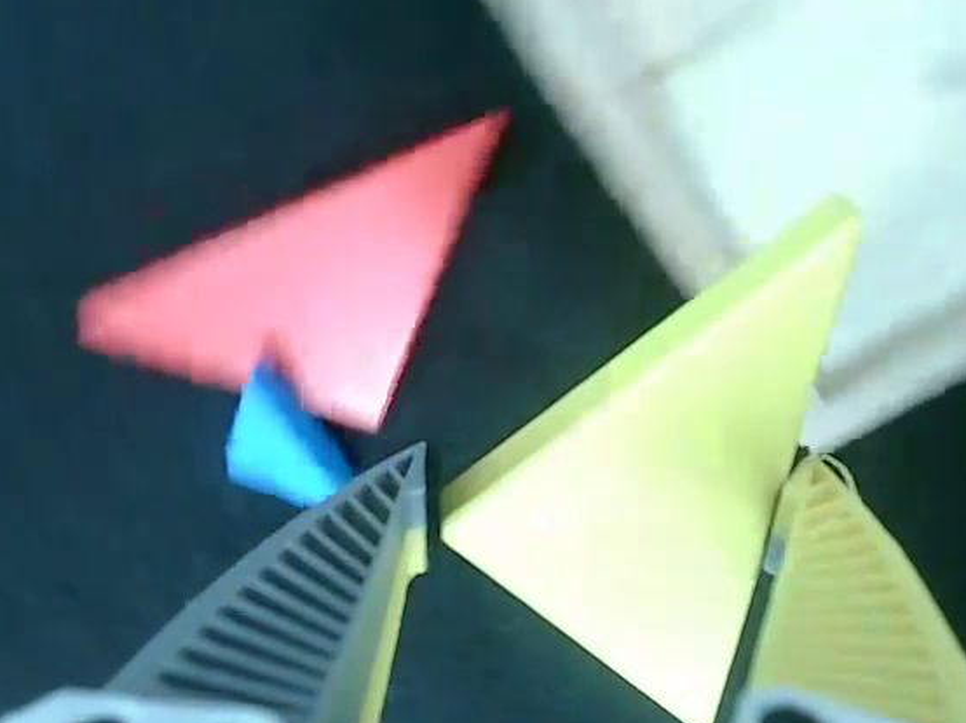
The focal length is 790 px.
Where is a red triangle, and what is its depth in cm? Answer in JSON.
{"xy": [309, 304], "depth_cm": 16.4}
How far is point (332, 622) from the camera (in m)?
0.065
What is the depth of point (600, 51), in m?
0.141
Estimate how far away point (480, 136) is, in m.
0.148
